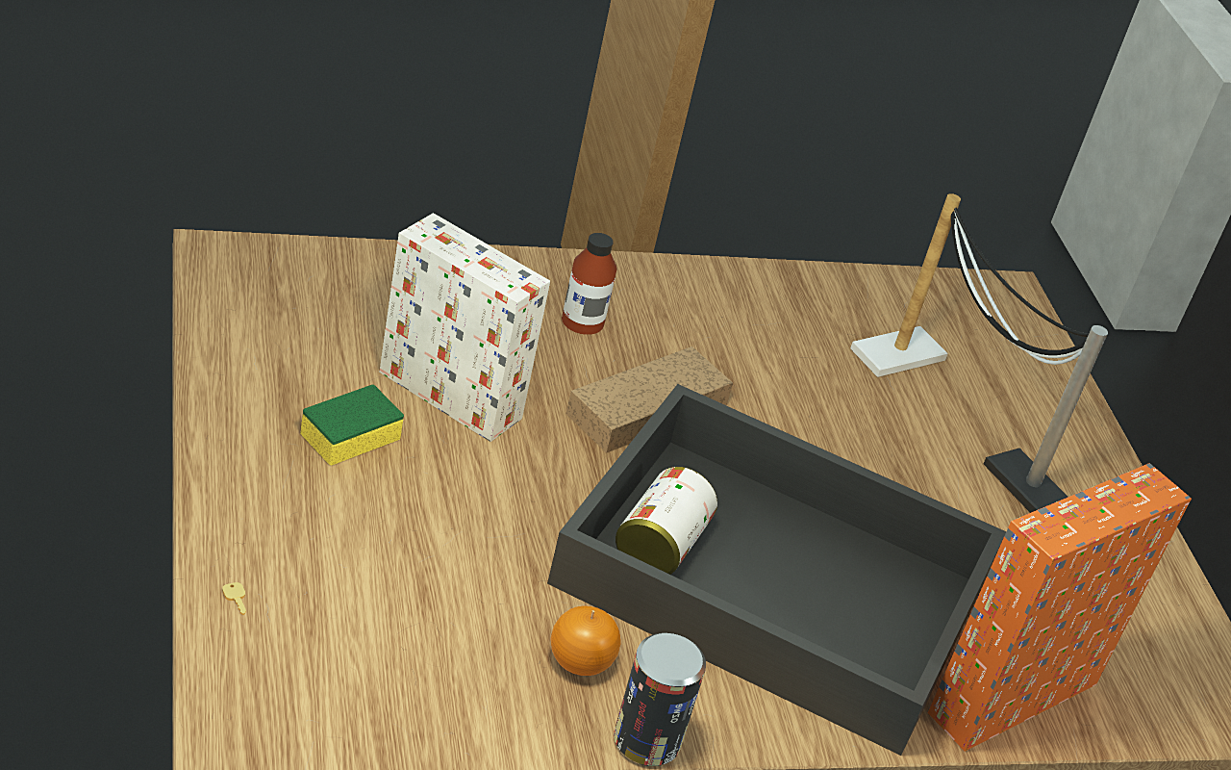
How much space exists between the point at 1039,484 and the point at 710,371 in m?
0.408

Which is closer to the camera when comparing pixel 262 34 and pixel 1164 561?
pixel 1164 561

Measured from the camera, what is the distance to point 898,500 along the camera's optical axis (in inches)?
82.03

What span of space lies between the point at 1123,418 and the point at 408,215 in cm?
154.8

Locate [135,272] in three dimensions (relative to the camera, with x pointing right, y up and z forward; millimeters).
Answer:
(-931, 217, 3674)

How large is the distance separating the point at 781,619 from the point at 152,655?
1.318m

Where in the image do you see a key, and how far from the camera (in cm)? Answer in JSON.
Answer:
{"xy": [235, 595], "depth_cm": 187.5}

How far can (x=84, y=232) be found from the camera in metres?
3.743

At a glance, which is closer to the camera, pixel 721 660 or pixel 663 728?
pixel 663 728

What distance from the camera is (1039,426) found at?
2344 millimetres

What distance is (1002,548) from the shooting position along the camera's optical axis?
178.2 centimetres

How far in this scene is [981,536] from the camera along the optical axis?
6.759 ft

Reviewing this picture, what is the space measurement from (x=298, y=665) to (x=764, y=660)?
45.9 centimetres

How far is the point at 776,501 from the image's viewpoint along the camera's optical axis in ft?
7.012

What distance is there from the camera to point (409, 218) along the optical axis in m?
3.987

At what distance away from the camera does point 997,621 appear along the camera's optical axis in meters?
1.813

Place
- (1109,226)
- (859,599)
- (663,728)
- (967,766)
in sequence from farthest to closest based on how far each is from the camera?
(1109,226), (859,599), (967,766), (663,728)

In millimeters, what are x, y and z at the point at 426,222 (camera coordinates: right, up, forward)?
(-208, 178, 2088)
